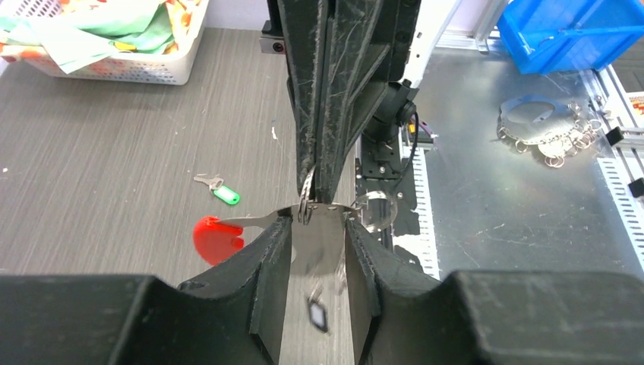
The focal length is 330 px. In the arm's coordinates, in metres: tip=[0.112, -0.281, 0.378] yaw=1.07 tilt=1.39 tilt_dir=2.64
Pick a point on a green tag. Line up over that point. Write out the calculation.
Green tag: at (222, 193)
Going straight down, the gripper lands at: (316, 223)
Offset right in the image ≈ -0.155 m
Offset up in the image ≈ 0.197 m
Image right, in the arm's axes = (cos(yaw), sin(yaw)) = (cos(1.07), sin(1.07)) = (0.480, 0.877)
Image up, in the arm's axes = (-sin(yaw), cos(yaw)) = (-0.877, 0.480)
Move = offset right × image right + offset up × image up = -0.155 × (0.480, 0.877) + 0.197 × (-0.877, 0.480) = (-0.247, -0.041) m
Goal = tip + move = (0.112, -0.281) + (-0.247, -0.041) = (-0.135, -0.322) m
Length of the move = √((-0.247)² + (-0.041)²) = 0.250 m
Lined up before moving (within 0.02 m)? 0.250 ≥ 0.02, so no
